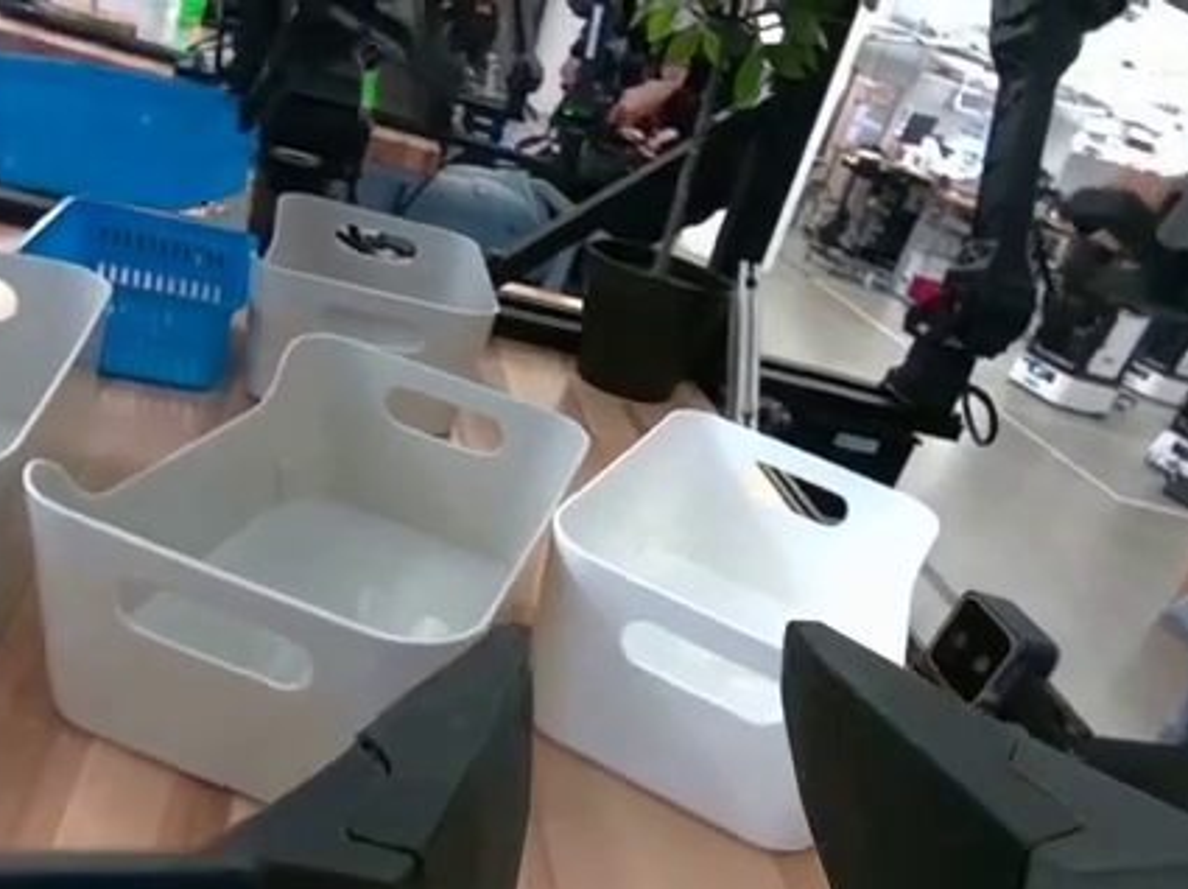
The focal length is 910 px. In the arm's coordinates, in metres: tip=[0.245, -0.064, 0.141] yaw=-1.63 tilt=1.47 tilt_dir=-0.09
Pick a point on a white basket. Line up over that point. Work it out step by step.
White basket: at (647, 725)
Going straight down, the gripper lands: below the image
Gap right in the image ≈ 0.052 m
Gap up in the image ≈ 0.165 m
Image right, in the arm's axes = (cos(yaw), sin(yaw)) = (cos(-1.63), sin(-1.63)) = (-0.059, -0.998)
Image up, in the arm's axes = (-sin(yaw), cos(yaw)) = (0.998, -0.059)
Move = gap right * image right + gap up * image up = 0.052 * (-0.059, -0.998) + 0.165 * (0.998, -0.059) = (0.162, -0.062) m
New position = tip + move = (0.245, -0.064) + (0.162, -0.062) = (0.407, -0.126) m
Distance to move = sqrt(0.162^2 + (-0.062)^2) = 0.173 m
Lined up to begin with (within 0.02 m)? 0.173 >= 0.02, so no
